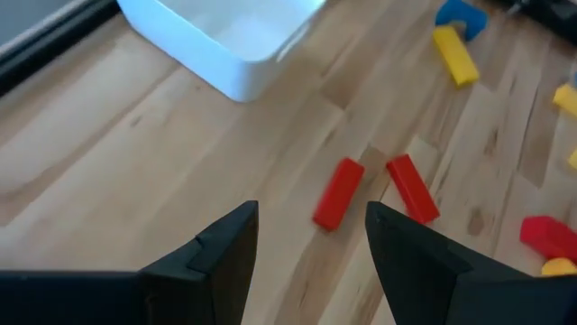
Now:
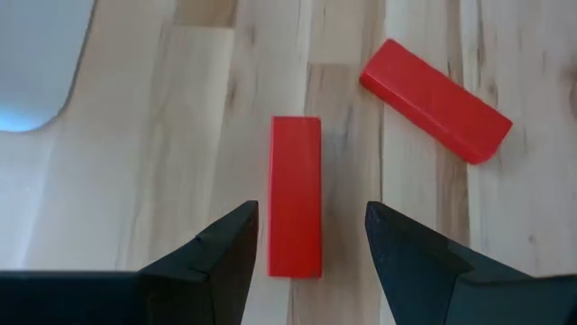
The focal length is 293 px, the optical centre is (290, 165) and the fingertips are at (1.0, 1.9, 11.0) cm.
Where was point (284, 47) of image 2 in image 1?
[361, 131]
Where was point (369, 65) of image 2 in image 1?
[394, 160]
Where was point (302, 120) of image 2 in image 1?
[358, 165]
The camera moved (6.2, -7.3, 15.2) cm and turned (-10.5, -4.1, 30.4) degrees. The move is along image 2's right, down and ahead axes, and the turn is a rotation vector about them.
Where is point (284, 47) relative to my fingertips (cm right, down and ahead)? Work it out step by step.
Match in image 1: (361, 131)
Lens distortion: small
With the camera's turn undone = (361, 131) rotated by (10.5, 4.1, -30.4) degrees = (343, 36)
Shift in x = 343 - 284 = 59 px
Pixels from centre = 343 - 290 = 53 px
Depth = (focal length * move right - pixels from centre * move ahead) / shift = (293 * 6.2 - 53 * 15.2) / 59 = (1816.6 - 805.6) / 59 = 1011 / 59 = 17.1 cm
Right of the camera = (x - centre x) * depth / focal length = (284 - 290) * 17.1 / 293 = -0.4 cm
Down from the camera = (y - centre y) * depth / focal length = (47 - 165) * 17.1 / 293 = -6.9 cm
From the fingertips = (right, down, depth) - fingertips = (-0.4, -6.9, 17.1) - (1.0, 1.9, 11.0) = (-1.4, -8.8, 6.1) cm
If I closed now, would that point be between the fingertips? no
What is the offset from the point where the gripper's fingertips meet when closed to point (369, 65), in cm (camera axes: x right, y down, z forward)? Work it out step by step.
Match in image 1: (394, 160)
Lens distortion: small
With the camera's turn undone = (394, 160) rotated by (10.5, 4.1, -30.4) degrees = (389, 45)
Shift in x = 389 - 369 = 20 px
Pixels from centre = 389 - 290 = 99 px
Depth = (focal length * move right - pixels from centre * move ahead) / shift = (293 * 6.2 - 99 * 15.2) / 20 = (1816.6 - 1504.8) / 20 = 311.8 / 20 = 15.6 cm
Right of the camera = (x - centre x) * depth / focal length = (369 - 290) * 15.6 / 293 = 4.2 cm
Down from the camera = (y - centre y) * depth / focal length = (65 - 165) * 15.6 / 293 = -5.3 cm
From the fingertips = (right, down, depth) - fingertips = (4.2, -5.3, 15.6) - (1.0, 1.9, 11.0) = (3.2, -7.2, 4.6) cm
If I closed now, would that point be between the fingertips? no
